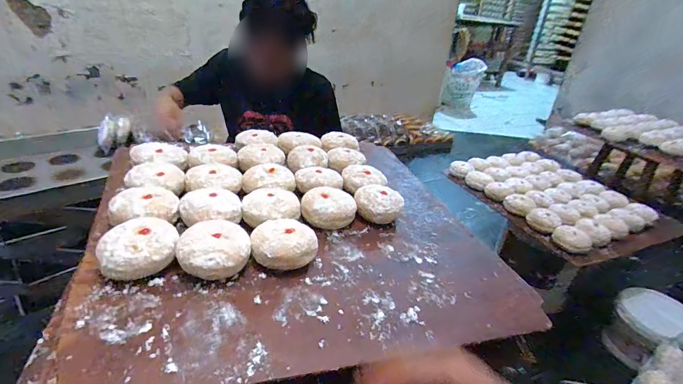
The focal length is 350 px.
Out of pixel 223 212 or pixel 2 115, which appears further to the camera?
pixel 2 115

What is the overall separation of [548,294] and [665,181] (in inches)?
34.63

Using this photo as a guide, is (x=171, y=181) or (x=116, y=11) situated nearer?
(x=171, y=181)

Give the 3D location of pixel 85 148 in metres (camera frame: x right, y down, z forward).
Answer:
(-0.857, -0.147, 1.183)

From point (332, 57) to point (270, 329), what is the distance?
7.696ft

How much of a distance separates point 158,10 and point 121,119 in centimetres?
109.8

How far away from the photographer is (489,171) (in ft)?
4.16

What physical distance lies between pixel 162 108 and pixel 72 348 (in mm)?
834

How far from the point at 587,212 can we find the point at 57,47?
7.741ft

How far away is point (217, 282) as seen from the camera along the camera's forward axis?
43.1cm

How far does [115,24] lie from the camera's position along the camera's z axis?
73.04 inches

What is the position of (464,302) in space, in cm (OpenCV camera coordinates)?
(16.2, 14.6, 46.8)

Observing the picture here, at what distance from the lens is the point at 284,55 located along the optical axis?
1128 millimetres

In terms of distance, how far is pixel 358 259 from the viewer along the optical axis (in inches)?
20.09

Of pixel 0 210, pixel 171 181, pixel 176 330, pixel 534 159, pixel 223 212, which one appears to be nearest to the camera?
pixel 176 330

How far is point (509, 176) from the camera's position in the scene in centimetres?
122.8

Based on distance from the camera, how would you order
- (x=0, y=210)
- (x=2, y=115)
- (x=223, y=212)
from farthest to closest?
(x=2, y=115) → (x=0, y=210) → (x=223, y=212)

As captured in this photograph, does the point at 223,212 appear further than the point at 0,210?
No

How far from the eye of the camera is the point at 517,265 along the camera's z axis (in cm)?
120.5

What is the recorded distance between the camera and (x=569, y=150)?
2.04 metres

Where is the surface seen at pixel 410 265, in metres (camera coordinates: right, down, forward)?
(0.100, 0.108, 0.515)

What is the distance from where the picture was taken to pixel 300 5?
3.372 ft

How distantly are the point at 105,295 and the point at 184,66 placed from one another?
203.5cm
